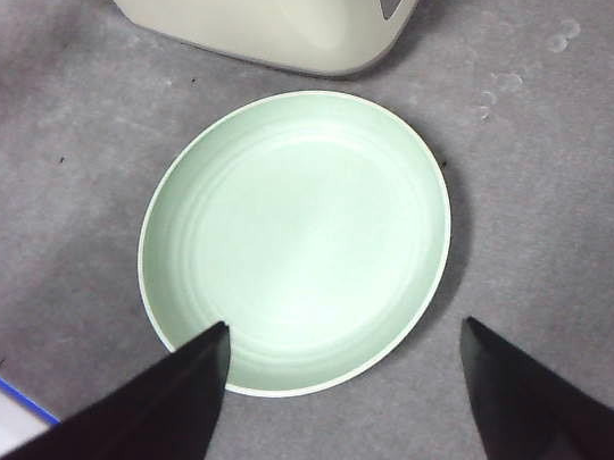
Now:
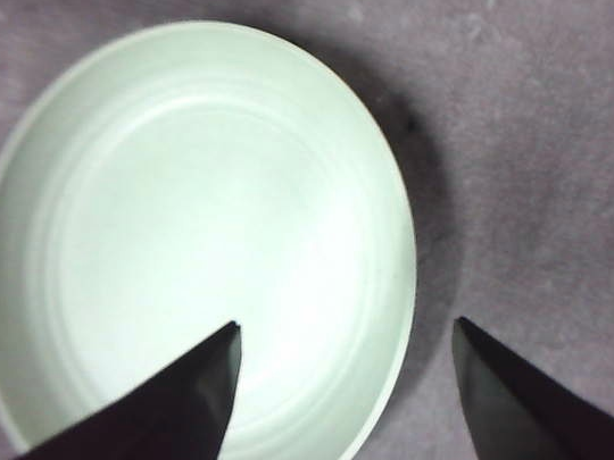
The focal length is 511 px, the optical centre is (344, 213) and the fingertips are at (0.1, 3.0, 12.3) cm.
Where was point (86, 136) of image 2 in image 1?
[230, 155]
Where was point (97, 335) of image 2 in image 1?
[217, 281]
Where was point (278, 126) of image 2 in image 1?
[359, 156]
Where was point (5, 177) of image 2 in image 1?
[172, 175]
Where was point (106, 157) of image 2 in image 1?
[241, 169]
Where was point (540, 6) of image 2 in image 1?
[523, 104]
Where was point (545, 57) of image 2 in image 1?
[525, 131]
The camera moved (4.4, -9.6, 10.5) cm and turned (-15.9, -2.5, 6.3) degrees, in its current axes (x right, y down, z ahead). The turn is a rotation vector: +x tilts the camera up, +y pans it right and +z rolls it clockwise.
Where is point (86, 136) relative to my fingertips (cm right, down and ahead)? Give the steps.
Same point in image 1: (230, 155)
Lens distortion: small
With the camera's turn undone = (230, 155) rotated by (15.9, 2.5, -6.3) degrees = (232, 17)
Shift in x = 232 - 86 = 146 px
Pixels from centre = 232 - 344 = -112 px
Depth = (focal length * move right - pixels from centre * move ahead) / shift = (511 * 4.4 - (-112) * 10.5) / 146 = (2248.4 - (-1176)) / 146 = 3424.4 / 146 = 23.5 cm
Right of the camera ~ -11.7 cm
Down from the camera ~ -3.5 cm
Offset = (right, down, depth) - fingertips = (-11.7, -3.5, 23.5) - (0.1, 3.0, 12.3) = (-11.8, -6.5, 11.2) cm
Between the fingers? no
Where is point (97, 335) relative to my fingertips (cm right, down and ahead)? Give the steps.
Same point in image 1: (217, 281)
Lens distortion: small
With the camera's turn undone = (217, 281) rotated by (15.9, 2.5, -6.3) degrees = (241, 151)
Shift in y = 151 - 335 = -184 px
Pixels from centre = 151 - 213 = -62 px
Depth = (focal length * move down - pixels from centre * move ahead) / shift = (511 * (-9.6) - (-62) * 10.5) / (-184) = (-4905.6 - (-651)) / (-184) = -4254.6 / (-184) = 23.1 cm
Right of the camera = (x - centre x) * depth / focal length = (97 - 344) * 23.1 / 511 = -11.2 cm
Down from the camera = (y - centre y) * depth / focal length = (335 - 213) * 23.1 / 511 = 5.5 cm
Offset = (right, down, depth) - fingertips = (-11.2, 5.5, 23.1) - (0.1, 3.0, 12.3) = (-11.3, 2.5, 10.8) cm
Between the fingers? no
